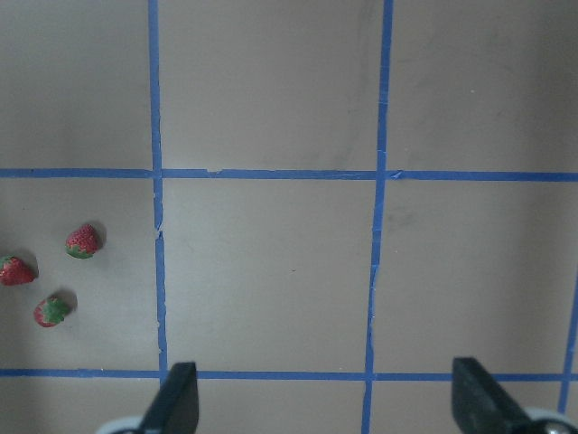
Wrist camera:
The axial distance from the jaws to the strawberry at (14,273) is 11 in.
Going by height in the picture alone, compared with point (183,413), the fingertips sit higher.
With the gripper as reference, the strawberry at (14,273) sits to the left.
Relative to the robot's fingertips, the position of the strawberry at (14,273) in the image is higher.
